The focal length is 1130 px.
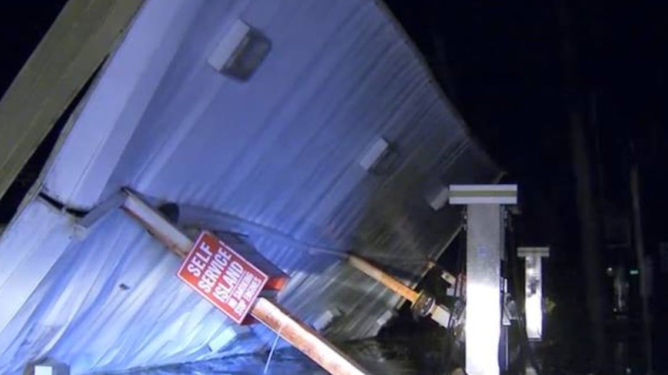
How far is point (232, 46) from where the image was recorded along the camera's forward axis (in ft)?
35.4

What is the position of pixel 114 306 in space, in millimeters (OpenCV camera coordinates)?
(-2567, 1388, 13277)

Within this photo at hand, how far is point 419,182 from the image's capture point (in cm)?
2084

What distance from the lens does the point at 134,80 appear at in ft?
32.6

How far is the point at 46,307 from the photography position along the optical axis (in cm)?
1180

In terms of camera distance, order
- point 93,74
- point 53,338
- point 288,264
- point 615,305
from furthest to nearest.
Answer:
point 615,305, point 288,264, point 53,338, point 93,74

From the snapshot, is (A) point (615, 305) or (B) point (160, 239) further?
(A) point (615, 305)

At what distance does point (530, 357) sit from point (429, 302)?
6037mm

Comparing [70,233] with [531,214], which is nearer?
[70,233]

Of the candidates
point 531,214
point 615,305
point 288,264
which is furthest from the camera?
point 531,214

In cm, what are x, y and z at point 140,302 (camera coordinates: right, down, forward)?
(-233, 139, 1365)

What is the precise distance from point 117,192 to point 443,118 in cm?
842

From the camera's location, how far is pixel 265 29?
11054 mm

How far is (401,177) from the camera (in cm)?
1921

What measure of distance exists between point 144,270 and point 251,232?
6.82 ft

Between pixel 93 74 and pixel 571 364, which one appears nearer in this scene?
pixel 93 74

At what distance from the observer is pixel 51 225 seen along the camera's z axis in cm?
1037

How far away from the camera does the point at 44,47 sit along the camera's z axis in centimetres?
1067

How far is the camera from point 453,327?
15621 mm

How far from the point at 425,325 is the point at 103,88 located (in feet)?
84.5

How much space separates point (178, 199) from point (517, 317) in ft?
19.0

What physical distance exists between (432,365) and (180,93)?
10.8 metres

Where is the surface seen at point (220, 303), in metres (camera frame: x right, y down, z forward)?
(-1.11, 1.14, 11.12)
